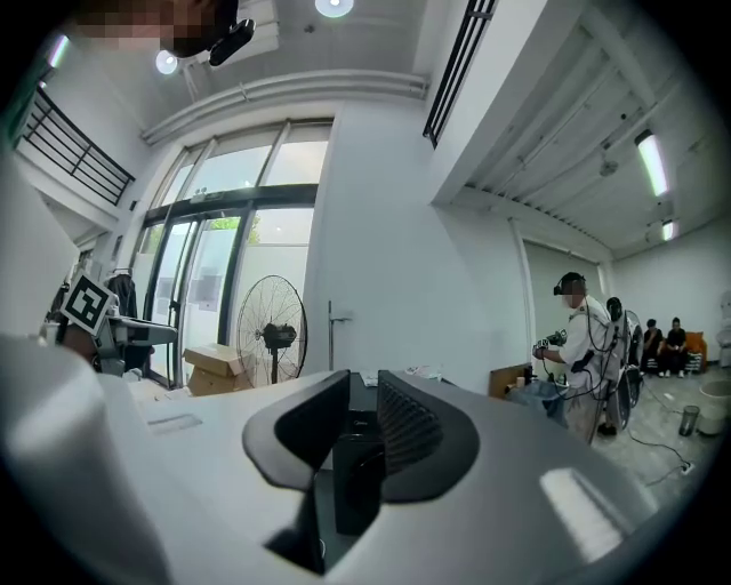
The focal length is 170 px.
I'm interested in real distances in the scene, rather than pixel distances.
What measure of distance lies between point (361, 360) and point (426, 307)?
2.234 feet

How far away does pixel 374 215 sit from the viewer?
1.53m

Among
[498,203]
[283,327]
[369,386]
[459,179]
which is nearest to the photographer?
[369,386]

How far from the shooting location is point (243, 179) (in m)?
1.89

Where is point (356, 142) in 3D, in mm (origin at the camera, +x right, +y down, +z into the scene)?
(-69, -1736, 1734)

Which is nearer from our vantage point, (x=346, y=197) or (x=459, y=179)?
(x=459, y=179)

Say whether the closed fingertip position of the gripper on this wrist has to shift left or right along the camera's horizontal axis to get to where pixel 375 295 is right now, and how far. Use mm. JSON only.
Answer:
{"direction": "right", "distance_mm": 108}

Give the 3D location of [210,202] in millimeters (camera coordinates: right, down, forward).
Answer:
(-2033, -1113, 1731)

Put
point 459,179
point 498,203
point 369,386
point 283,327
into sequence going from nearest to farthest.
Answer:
point 369,386, point 283,327, point 459,179, point 498,203

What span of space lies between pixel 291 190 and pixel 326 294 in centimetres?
134.9

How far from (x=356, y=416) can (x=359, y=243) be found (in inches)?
49.19

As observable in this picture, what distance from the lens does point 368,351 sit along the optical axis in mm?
1301

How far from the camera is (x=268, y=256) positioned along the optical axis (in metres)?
1.72

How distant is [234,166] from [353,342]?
302.9 cm

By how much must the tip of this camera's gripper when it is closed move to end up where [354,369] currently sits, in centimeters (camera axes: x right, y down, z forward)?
(-5.5, 60.0, 116.0)

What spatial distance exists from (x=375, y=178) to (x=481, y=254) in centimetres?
132.2

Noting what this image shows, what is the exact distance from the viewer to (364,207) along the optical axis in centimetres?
154.1

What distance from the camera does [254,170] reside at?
1932 millimetres

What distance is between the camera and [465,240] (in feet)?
5.01

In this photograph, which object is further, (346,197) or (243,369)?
(346,197)

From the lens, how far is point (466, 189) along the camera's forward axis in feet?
5.10

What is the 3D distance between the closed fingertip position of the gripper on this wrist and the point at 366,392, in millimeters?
742

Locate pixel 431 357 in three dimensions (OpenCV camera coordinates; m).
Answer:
(0.564, 0.587, 1.309)

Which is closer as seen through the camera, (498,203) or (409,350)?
(409,350)

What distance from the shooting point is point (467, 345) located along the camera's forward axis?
1337 mm

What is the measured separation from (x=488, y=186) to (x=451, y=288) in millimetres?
1249

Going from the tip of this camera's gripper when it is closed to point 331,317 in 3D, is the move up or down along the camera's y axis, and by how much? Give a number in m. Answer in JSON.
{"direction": "down", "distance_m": 0.187}
